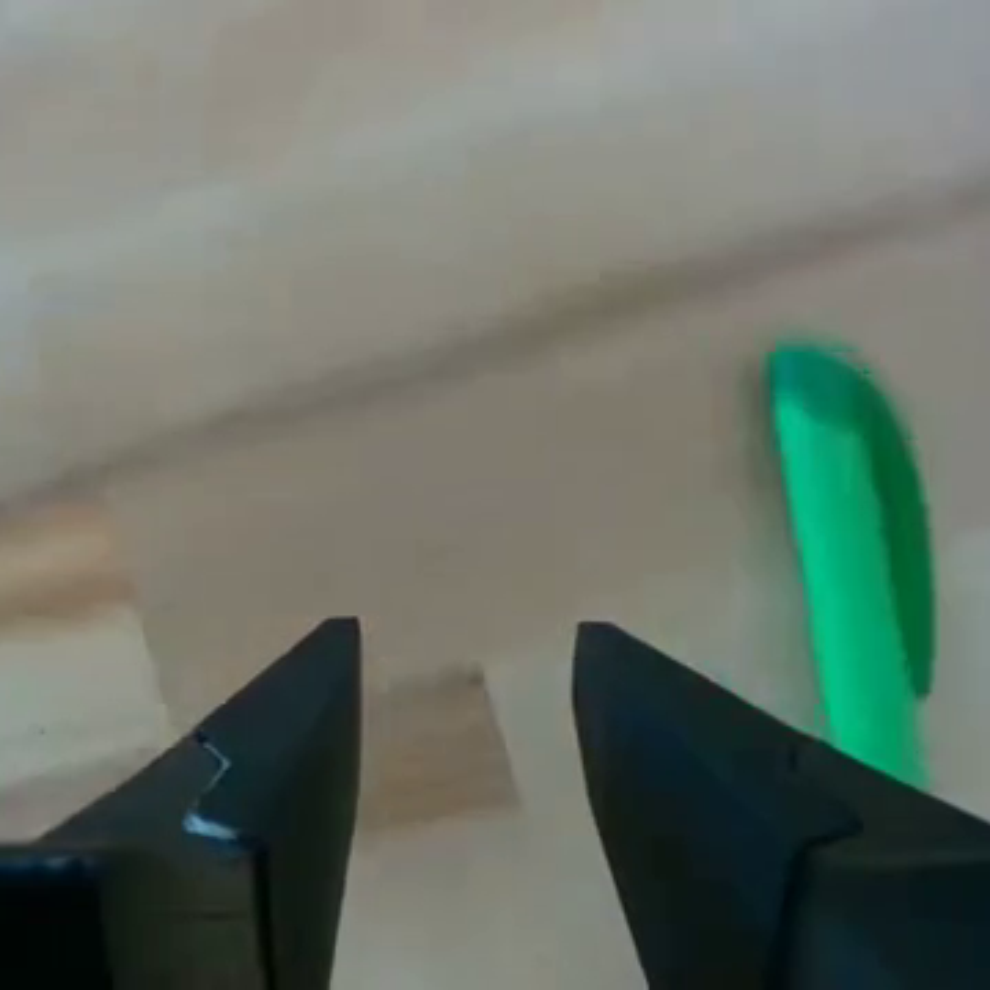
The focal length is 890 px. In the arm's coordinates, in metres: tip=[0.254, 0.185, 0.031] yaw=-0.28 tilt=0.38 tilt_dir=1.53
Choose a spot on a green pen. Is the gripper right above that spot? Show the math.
Green pen: at (853, 562)
Where the gripper would land: (470, 625)
Error right in the image ≈ 0.056 m
Error up in the image ≈ 0.011 m
Image right, in the arm's axes = (cos(yaw), sin(yaw)) = (cos(-0.28), sin(-0.28)) = (0.961, -0.276)
Image up, in the arm's axes = (-sin(yaw), cos(yaw)) = (0.276, 0.961)
Move = error right × image right + error up × image up = 0.056 × (0.961, -0.276) + 0.011 × (0.276, 0.961) = (0.057, -0.005) m
Goal = tip + move = (0.254, 0.185) + (0.057, -0.005) = (0.311, 0.180) m
Distance to move = √(0.057² + (-0.005)²) = 0.057 m
Lined up (within 0.02 m)? 0.057 ≥ 0.02, so no
